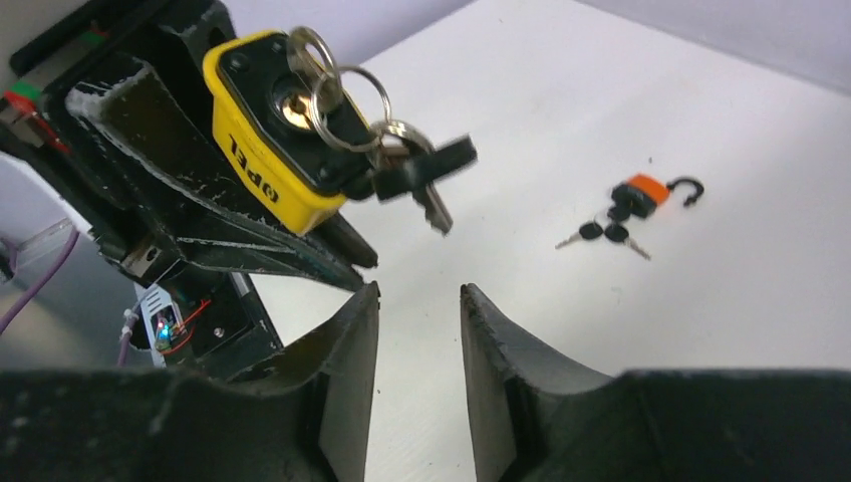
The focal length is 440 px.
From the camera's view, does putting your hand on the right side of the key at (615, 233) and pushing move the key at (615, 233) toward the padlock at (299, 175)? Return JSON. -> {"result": "yes"}
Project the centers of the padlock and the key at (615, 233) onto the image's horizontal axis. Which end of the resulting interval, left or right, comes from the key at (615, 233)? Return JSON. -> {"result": "right"}
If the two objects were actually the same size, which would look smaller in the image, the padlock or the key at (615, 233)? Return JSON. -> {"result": "the key"}
